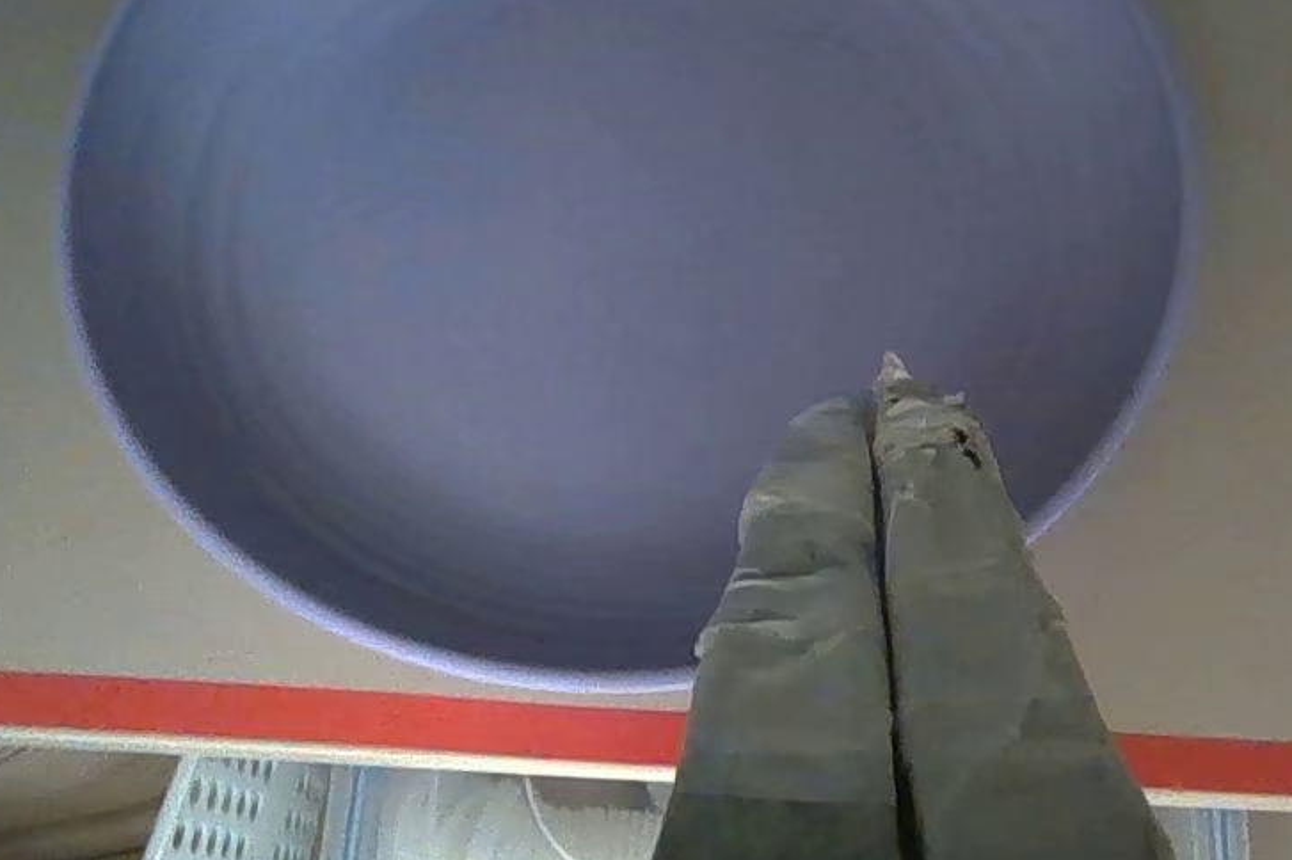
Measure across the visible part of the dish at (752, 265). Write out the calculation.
Real span ≈ 19.2 cm
Endpoints: (64, 265), (1184, 265)
Apparent span = 1184 − 64 = 1120 px
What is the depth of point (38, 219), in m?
0.227
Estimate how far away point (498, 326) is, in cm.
22.2
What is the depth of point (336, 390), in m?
0.211
